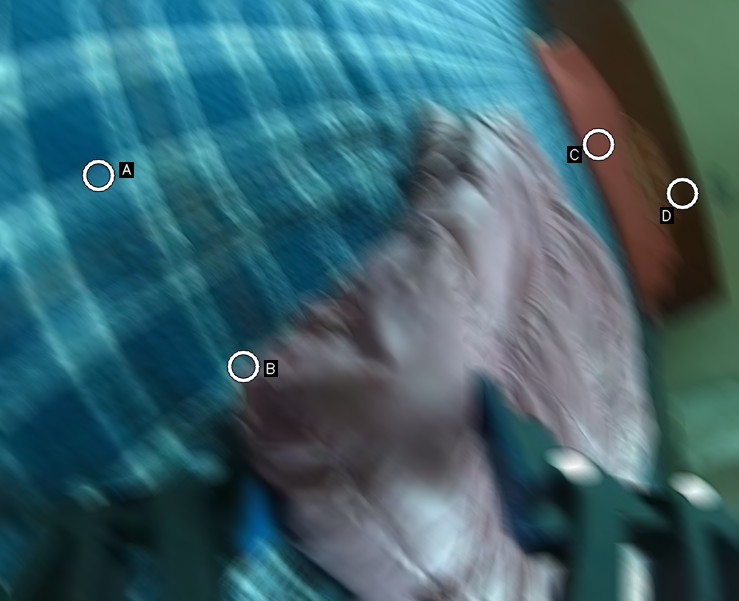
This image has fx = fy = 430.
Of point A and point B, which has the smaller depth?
point A
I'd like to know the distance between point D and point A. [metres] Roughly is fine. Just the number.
1.80
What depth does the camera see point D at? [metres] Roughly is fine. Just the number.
1.28
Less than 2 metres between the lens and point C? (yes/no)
yes
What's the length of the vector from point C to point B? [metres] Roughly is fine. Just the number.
1.24
